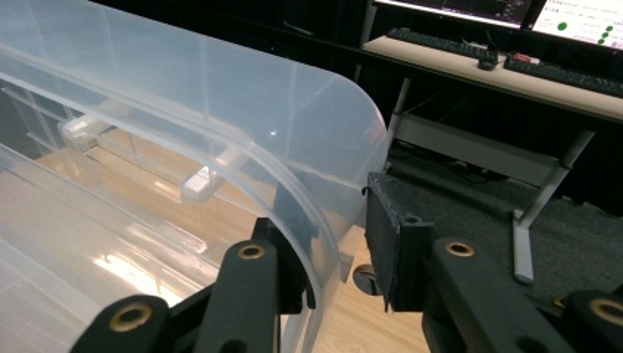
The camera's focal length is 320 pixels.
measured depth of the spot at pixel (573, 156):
133cm
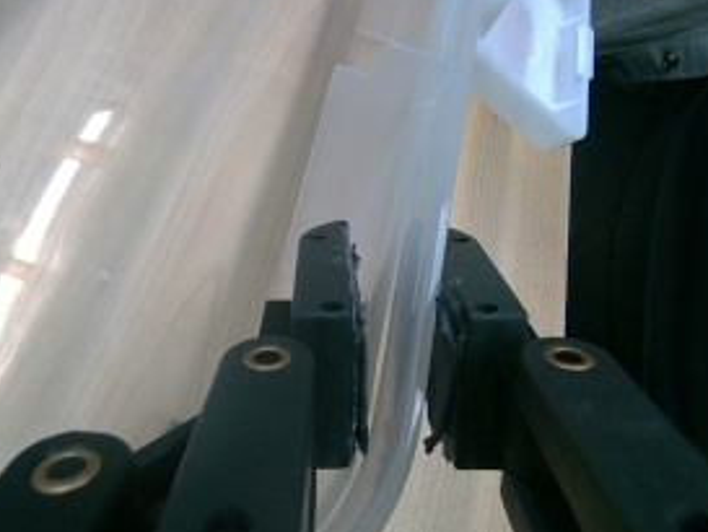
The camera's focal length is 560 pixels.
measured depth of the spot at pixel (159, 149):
20cm
